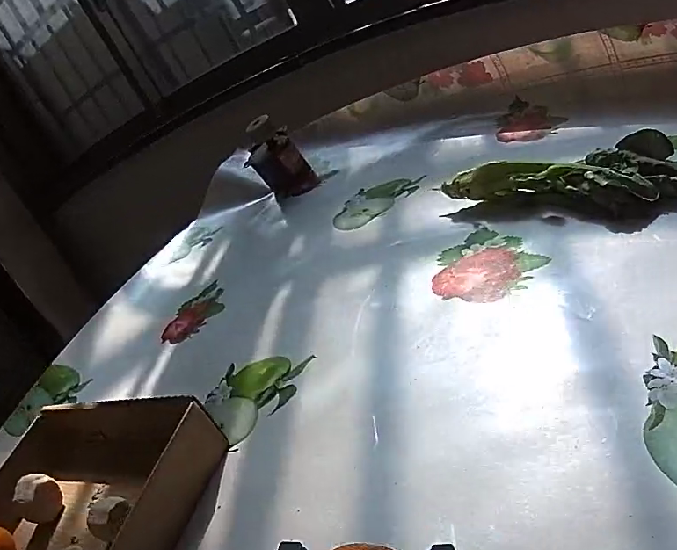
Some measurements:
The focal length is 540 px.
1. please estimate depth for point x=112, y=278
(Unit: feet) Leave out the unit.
6.7
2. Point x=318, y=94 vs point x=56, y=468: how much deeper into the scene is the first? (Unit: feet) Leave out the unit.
3.1
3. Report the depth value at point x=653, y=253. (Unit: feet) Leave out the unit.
0.9
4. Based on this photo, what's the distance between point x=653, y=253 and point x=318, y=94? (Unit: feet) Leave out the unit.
3.8
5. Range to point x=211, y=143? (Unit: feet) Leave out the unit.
5.0
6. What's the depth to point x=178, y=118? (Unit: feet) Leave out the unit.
5.0
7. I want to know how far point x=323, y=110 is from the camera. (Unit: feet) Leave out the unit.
4.4
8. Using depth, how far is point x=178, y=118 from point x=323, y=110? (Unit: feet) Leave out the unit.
1.6
